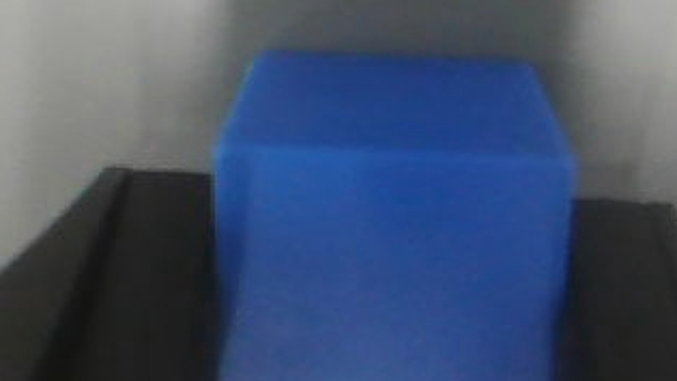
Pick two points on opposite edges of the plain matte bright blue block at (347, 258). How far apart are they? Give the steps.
True size: about 3.4 cm
Opposite edges: (218, 254), (564, 266)
Size in the image = sqrt((564 - 218)^2 + (266 - 254)^2) = 346 px
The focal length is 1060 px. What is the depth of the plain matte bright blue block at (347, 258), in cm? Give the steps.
Depth = focal length * true size / size in the image = 1060 * 3.4 / 346 = 10.4 cm
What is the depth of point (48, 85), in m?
0.136
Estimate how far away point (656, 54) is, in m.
0.137
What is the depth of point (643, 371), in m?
0.089
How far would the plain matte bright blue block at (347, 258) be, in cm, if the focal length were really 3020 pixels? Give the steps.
Depth = focal length * true size / size in the image = 3020 * 3.4 / 346 = 29.7 cm
